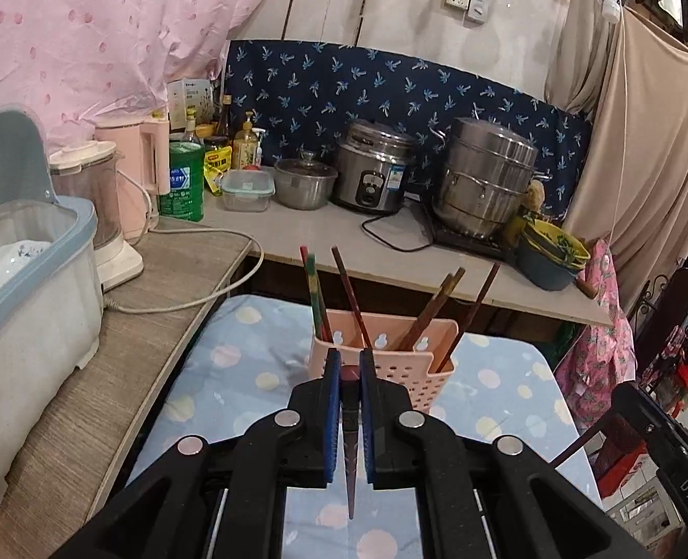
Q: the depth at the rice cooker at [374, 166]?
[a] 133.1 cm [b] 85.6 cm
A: b
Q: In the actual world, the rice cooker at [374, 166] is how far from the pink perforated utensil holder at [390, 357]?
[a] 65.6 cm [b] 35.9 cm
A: a
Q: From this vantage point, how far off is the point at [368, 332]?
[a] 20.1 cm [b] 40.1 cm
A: b
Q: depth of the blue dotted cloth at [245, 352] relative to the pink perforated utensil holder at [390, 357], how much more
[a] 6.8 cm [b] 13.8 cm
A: b
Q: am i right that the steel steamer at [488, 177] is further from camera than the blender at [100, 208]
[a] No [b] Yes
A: b
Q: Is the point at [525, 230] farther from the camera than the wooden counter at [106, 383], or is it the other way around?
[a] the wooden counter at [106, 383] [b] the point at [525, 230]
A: b
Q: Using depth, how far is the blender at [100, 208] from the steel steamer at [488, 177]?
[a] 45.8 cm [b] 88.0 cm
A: b
